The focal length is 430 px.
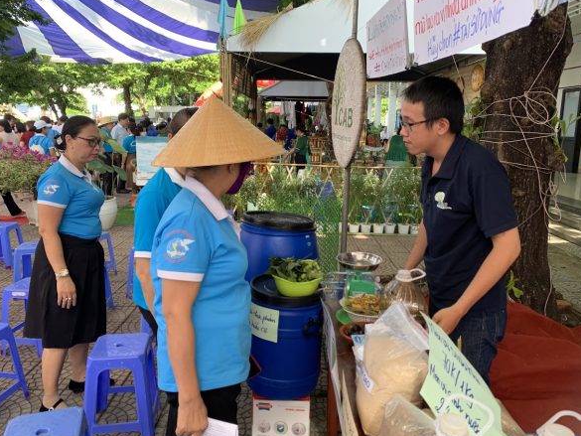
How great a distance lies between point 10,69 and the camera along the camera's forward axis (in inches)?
274

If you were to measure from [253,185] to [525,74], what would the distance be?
4.48 meters

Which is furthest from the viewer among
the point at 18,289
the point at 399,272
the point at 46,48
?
the point at 46,48

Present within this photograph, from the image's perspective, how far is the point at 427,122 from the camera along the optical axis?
1684 millimetres

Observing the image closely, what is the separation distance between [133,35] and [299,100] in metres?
8.58

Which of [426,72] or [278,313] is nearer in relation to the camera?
[278,313]

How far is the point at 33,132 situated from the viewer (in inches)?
398

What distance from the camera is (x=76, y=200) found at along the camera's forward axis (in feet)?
7.96

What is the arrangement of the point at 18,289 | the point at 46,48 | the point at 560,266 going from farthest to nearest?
the point at 46,48 > the point at 560,266 > the point at 18,289

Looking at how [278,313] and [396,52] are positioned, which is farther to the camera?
[396,52]

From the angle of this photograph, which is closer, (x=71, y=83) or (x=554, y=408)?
(x=554, y=408)

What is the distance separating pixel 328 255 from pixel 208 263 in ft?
7.49

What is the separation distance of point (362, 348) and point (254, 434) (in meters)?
0.99

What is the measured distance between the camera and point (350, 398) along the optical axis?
4.91 ft

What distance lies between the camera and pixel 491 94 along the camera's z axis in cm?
309

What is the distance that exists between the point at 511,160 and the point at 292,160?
8358 millimetres

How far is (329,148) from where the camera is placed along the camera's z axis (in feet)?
38.5

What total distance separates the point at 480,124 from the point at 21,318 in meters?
4.24

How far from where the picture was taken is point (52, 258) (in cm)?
236

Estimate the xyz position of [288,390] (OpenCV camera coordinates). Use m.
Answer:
(-0.01, 0.89, 2.19)

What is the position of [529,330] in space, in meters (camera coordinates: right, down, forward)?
(1.67, 0.78, 2.98)

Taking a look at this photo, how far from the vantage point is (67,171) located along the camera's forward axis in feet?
7.85

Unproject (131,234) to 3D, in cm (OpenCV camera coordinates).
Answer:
(-255, 27, 680)
